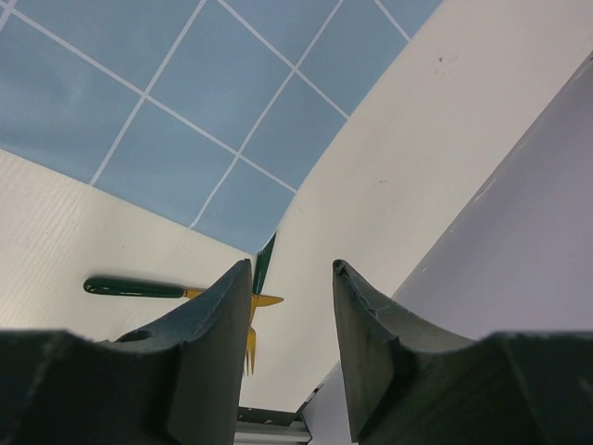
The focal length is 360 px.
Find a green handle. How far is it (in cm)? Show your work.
Location: (97, 285)
Edges: (83, 284), (184, 291)
Size in pixels = sqrt((184 - 83)^2 + (291 - 284)^2) = 101 px
Actual size: about 8.3 cm
Depth = focal length * actual size / size in pixels = 360 * 8.3 / 101 = 29.6 cm
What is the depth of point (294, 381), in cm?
48.9
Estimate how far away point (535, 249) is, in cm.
44.9
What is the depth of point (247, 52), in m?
0.268
